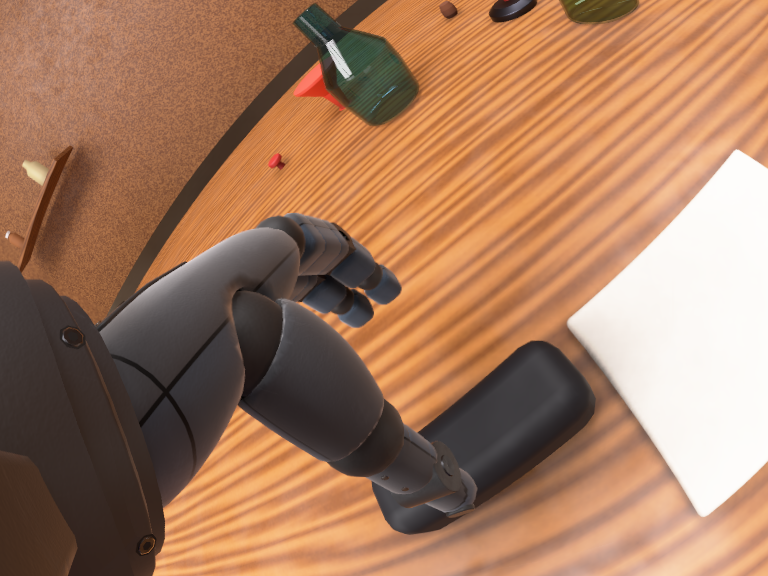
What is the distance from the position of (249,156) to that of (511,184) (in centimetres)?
84.0

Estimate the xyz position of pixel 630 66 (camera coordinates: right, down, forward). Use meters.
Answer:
(0.230, -0.207, 0.244)

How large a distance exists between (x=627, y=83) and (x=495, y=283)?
226mm

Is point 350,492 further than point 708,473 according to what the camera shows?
Yes

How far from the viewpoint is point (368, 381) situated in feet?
0.274

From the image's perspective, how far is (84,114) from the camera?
3.431 feet

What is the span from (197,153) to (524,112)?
4.813 feet

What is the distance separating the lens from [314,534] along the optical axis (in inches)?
9.63

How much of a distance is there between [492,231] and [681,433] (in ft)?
0.642

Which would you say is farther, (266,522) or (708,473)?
(266,522)

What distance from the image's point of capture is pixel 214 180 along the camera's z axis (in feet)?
3.644

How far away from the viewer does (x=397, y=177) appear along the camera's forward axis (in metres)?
0.392

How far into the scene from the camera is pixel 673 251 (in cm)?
16.6

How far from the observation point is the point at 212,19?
40.49 inches

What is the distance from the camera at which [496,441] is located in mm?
152

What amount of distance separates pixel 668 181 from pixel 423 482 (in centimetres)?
24.2

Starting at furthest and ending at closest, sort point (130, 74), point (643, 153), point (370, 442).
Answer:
point (130, 74) → point (643, 153) → point (370, 442)

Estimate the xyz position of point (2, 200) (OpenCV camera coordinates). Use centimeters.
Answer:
(-185.5, -42.5, 105.2)

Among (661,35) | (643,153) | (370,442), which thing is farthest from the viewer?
(661,35)

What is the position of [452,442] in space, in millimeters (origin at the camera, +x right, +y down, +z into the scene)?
(33, 75, 165)

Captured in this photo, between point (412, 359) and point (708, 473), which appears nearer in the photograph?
point (708, 473)

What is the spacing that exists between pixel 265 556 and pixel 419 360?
9.29 inches

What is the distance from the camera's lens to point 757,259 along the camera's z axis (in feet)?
0.416
